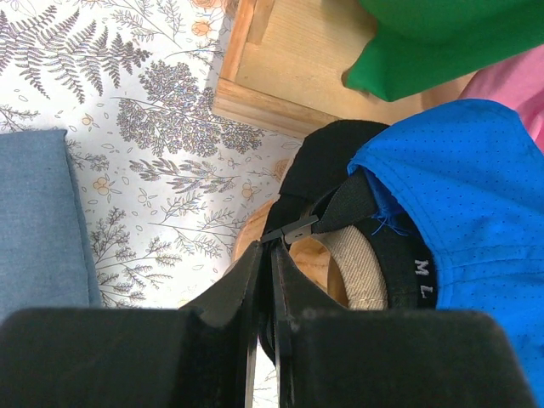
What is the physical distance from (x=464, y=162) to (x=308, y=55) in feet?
0.997

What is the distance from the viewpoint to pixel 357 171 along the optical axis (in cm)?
14.4

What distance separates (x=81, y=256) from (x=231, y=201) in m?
0.148

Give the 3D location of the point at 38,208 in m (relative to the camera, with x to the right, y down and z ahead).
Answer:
(-0.201, 0.000, 0.278)

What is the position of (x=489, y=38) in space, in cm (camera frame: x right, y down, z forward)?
(17.9, -14.1, 27.1)

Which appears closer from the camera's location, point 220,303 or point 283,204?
point 220,303

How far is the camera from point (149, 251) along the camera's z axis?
12.71 inches

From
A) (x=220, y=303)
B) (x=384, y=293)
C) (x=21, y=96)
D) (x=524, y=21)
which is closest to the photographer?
(x=220, y=303)

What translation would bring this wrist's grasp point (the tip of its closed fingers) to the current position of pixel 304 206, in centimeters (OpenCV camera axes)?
(1.7, -2.0, -0.1)

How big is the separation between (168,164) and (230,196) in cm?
7.2

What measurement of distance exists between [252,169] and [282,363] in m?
0.316

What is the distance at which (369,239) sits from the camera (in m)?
0.144

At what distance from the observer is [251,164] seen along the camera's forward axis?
0.361 metres

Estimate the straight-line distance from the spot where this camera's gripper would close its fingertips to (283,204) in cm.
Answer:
2.2

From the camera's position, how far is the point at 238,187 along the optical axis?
0.354m

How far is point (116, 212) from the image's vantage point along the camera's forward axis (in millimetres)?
320

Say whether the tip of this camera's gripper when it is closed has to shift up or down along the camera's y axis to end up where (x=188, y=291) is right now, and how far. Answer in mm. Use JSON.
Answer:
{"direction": "down", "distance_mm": 64}

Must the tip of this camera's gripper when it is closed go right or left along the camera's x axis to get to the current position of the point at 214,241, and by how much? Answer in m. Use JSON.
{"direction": "left", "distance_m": 0.058}

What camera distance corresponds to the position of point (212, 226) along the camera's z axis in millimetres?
342

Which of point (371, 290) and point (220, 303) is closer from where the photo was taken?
point (220, 303)

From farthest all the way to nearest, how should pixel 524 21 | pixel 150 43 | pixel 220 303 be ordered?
pixel 150 43 → pixel 524 21 → pixel 220 303

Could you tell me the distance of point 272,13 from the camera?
0.387 meters

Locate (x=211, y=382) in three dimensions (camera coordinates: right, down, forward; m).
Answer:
(-0.009, 0.026, 0.049)

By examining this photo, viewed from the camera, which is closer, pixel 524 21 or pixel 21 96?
pixel 524 21

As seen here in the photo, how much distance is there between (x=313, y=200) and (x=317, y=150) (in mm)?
32

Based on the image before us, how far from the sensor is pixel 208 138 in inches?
13.89

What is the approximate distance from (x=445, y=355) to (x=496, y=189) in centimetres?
13.3
